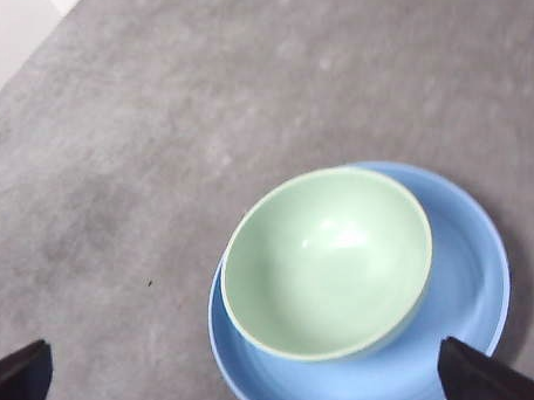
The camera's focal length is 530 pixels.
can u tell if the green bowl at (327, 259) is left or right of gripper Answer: right
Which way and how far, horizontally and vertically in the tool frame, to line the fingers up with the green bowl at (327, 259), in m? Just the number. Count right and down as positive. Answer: [0.060, 0.089]
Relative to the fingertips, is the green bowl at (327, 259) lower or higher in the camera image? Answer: higher
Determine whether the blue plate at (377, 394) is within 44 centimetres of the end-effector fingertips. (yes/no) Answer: yes
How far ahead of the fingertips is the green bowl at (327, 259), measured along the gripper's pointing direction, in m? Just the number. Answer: 0.250
